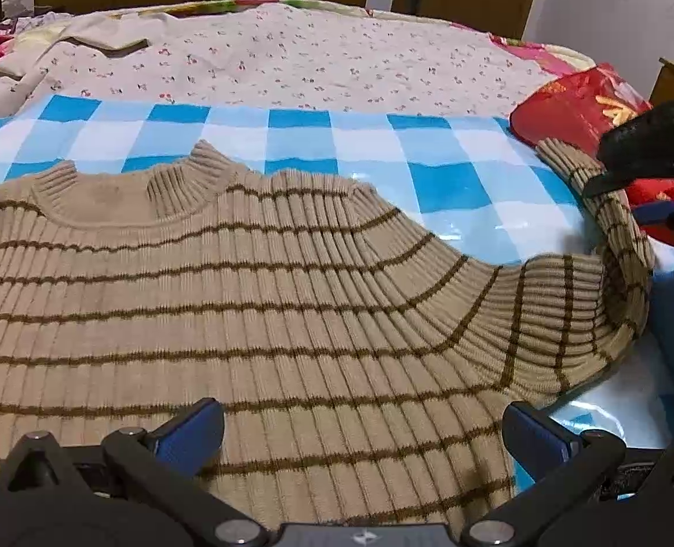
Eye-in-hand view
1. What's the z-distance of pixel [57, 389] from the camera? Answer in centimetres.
15.4 cm
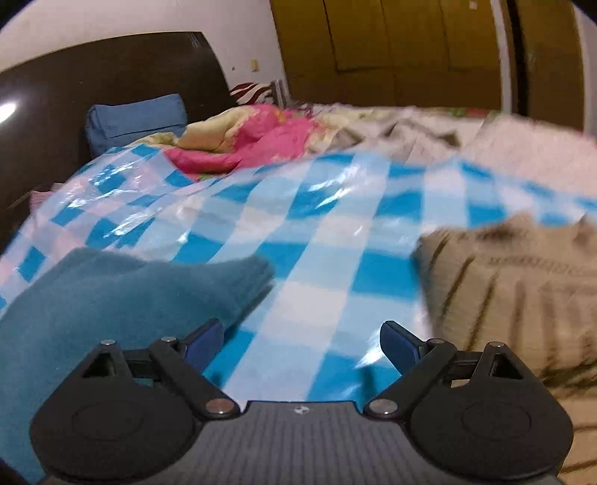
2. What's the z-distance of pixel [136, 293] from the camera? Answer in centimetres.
16.1 cm
